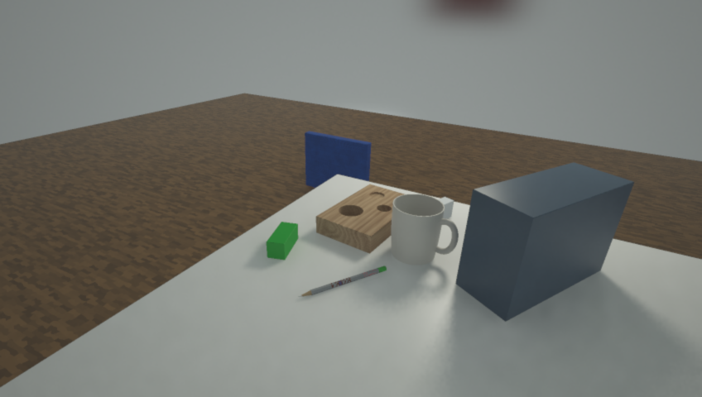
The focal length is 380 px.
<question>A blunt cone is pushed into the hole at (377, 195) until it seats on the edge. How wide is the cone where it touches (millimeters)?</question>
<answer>30</answer>
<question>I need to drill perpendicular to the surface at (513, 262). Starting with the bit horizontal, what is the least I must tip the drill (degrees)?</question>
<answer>0</answer>
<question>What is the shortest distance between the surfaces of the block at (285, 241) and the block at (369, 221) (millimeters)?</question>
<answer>36</answer>
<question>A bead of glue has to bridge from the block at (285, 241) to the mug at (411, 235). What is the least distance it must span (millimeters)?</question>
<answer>157</answer>
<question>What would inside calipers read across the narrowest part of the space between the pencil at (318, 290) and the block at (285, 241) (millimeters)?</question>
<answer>90</answer>
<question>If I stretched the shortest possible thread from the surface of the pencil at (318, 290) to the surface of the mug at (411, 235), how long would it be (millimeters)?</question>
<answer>34</answer>
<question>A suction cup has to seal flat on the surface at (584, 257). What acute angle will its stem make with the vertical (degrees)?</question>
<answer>90</answer>
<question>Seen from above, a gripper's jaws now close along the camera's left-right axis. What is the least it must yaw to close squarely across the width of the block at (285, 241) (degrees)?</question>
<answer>10</answer>
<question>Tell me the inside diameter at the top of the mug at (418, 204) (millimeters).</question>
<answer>76</answer>
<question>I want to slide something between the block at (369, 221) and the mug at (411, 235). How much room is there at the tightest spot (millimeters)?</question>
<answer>17</answer>
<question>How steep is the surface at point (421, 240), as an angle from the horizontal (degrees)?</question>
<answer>88</answer>
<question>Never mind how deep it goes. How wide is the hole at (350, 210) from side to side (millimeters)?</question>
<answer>45</answer>
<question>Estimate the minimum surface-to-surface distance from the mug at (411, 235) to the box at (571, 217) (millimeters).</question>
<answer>32</answer>
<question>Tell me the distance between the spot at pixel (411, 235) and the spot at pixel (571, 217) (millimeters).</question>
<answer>210</answer>
